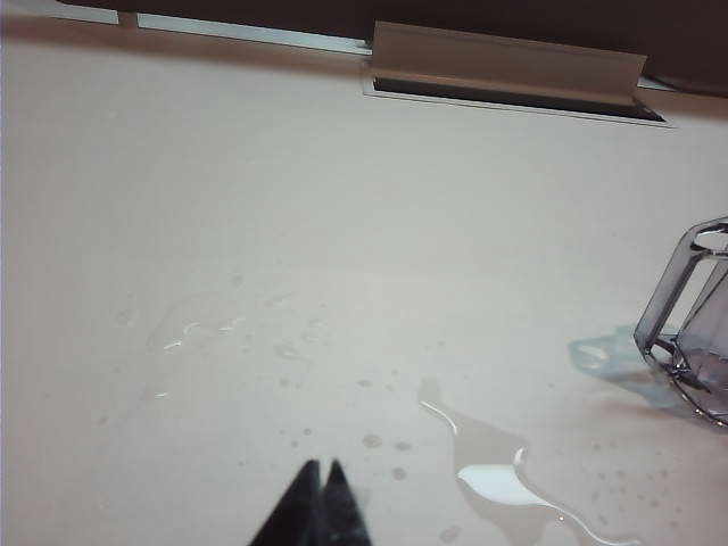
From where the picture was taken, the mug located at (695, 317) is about 10.8 in away.
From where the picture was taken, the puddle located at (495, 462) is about 9.4 in away.
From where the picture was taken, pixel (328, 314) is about 11.8 in away.
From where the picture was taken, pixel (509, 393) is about 10.7 in away.
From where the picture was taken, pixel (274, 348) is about 10.8 in away.
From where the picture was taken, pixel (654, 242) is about 16.4 in away.
